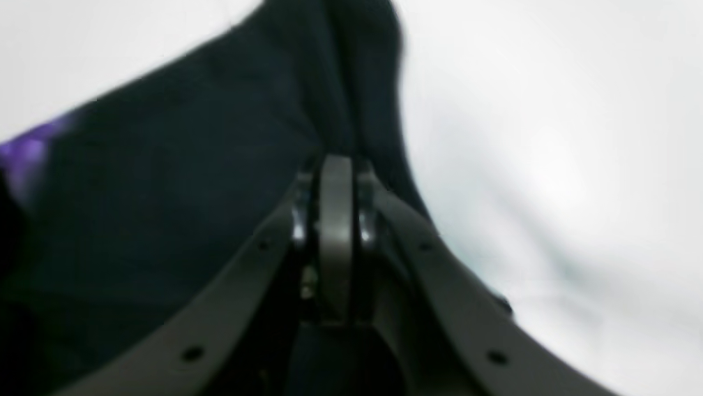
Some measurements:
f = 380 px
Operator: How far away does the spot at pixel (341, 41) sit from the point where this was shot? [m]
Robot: 0.166 meters
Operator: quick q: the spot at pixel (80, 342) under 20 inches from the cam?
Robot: yes
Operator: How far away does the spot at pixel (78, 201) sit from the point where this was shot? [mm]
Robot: 199 millimeters
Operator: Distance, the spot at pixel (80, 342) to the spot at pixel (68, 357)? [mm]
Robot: 11 millimeters
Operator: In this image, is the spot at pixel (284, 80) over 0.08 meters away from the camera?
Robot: yes
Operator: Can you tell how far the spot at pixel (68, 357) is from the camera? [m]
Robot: 0.190 meters
